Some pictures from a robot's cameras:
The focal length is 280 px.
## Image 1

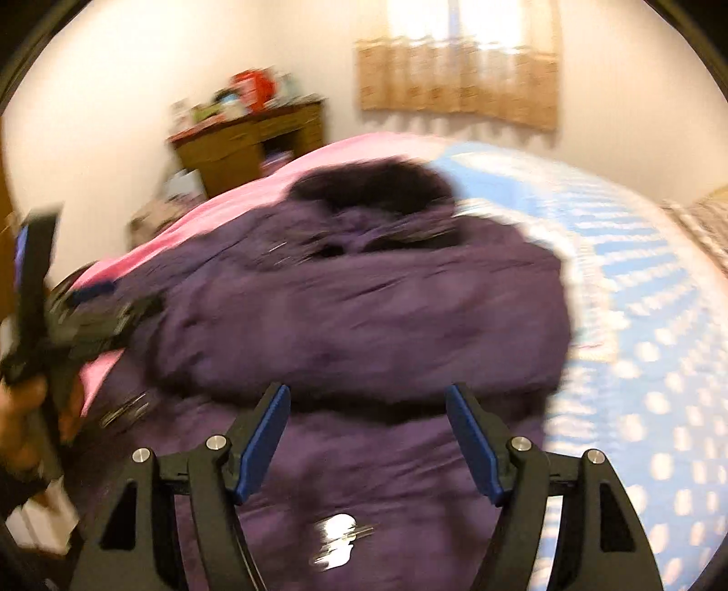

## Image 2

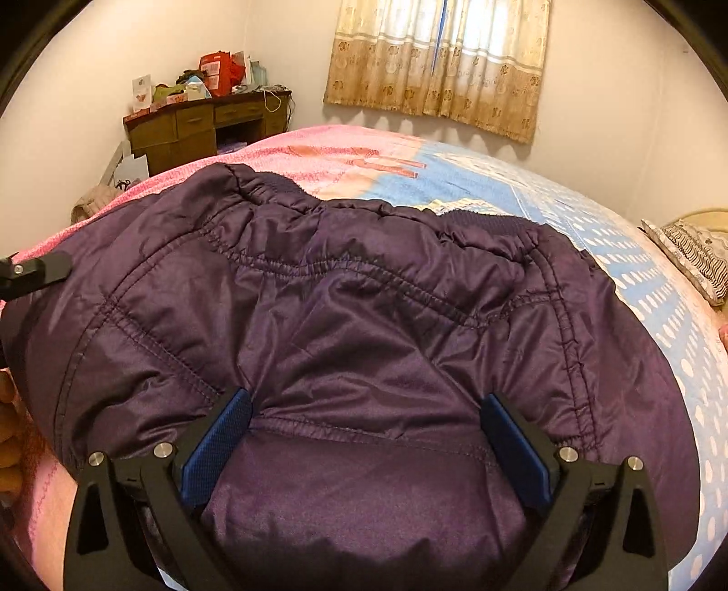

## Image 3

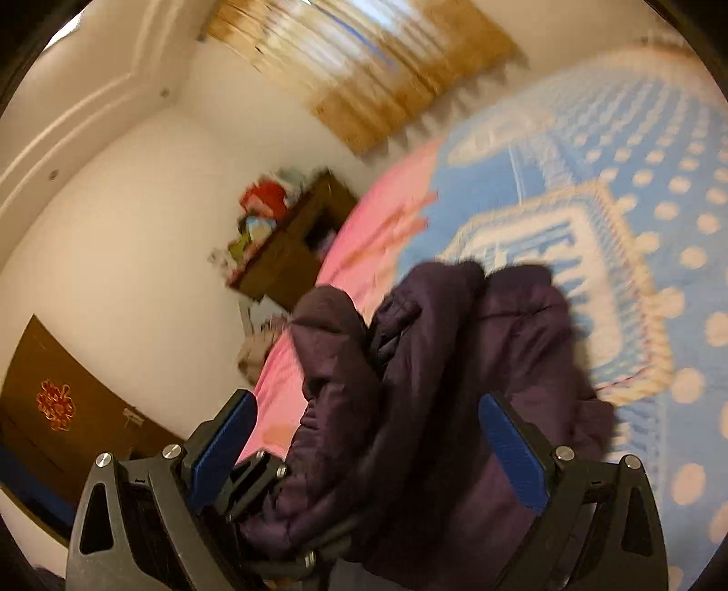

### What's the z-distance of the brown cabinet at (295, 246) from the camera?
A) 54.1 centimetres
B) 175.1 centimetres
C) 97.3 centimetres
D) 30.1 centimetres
B)

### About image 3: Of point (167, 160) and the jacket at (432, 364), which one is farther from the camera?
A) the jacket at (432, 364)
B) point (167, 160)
B)

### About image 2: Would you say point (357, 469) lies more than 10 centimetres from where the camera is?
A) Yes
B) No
B)

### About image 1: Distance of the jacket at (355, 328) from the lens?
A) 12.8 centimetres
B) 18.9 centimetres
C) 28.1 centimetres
B)

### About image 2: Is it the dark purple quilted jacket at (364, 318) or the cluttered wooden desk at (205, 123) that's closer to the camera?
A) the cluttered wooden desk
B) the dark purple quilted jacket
B)

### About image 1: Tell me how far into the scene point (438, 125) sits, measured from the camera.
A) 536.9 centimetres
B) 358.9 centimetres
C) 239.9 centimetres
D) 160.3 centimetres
D)

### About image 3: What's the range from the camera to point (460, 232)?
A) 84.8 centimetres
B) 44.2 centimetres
B)

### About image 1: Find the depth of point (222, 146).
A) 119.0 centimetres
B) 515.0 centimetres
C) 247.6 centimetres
A)

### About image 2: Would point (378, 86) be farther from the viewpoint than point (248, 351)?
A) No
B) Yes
B)

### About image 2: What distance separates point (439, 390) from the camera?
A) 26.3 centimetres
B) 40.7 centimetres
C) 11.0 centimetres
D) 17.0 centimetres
C)

